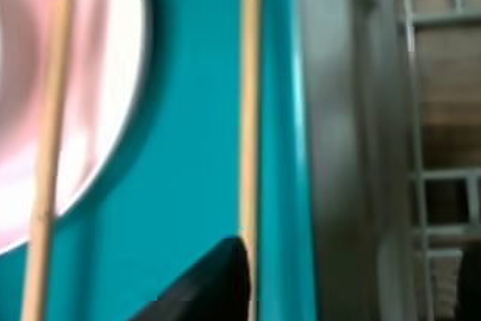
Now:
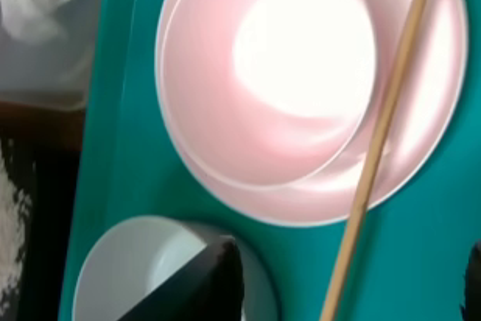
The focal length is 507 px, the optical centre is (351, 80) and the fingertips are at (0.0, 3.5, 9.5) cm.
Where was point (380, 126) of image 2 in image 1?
[49, 107]
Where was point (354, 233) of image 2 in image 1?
[40, 252]
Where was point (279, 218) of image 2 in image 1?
out of view
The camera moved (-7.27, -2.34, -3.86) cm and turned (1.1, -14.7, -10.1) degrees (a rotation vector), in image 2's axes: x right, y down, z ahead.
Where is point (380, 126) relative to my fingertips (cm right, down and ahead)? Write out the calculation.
Same point in image 1: (49, 107)
Lens distortion: small
Corrected for the turn = (49, 107) rotated by (-1.1, 14.7, 10.1) degrees = (203, 76)
Shift in x = 203 - 380 = -177 px
Pixels from centre = 203 - 351 = -148 px
Depth = (focal length * move right - pixels from centre * move ahead) / shift = (507 * (-7.27) - (-148) * (-3.86)) / (-177) = (-3685.89 - 571.28) / (-177) = -4257.17 / (-177) = 24.1 cm
Right of the camera = (x - centre x) * depth / focal length = (380 - 351) * 24.1 / 507 = 1.4 cm
Down from the camera = (y - centre y) * depth / focal length = (126 - 80) * 24.1 / 507 = 2.2 cm
Offset = (right, down, depth) - fingertips = (1.4, 2.2, 24.1) - (0.0, 3.5, 9.5) = (1.4, -1.3, 14.6) cm
If I closed now, would that point be between the fingertips? no
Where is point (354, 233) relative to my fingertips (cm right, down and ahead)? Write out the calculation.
Same point in image 1: (40, 252)
Lens distortion: small
Corrected for the turn = (40, 252) rotated by (-1.1, 14.7, 10.1) degrees = (174, 202)
Shift in x = 174 - 354 = -180 px
Pixels from centre = 174 - 351 = -177 px
Depth = (focal length * move right - pixels from centre * move ahead) / shift = (507 * (-7.27) - (-177) * (-3.86)) / (-180) = (-3685.89 - 683.22) / (-180) = -4369.11 / (-180) = 24.3 cm
Right of the camera = (x - centre x) * depth / focal length = (354 - 351) * 24.3 / 507 = 0.1 cm
Down from the camera = (y - centre y) * depth / focal length = (233 - 80) * 24.3 / 507 = 7.3 cm
Offset = (right, down, depth) - fingertips = (0.1, 7.3, 24.3) - (0.0, 3.5, 9.5) = (0.1, 3.8, 14.8) cm
If I closed now, would that point be between the fingertips? no
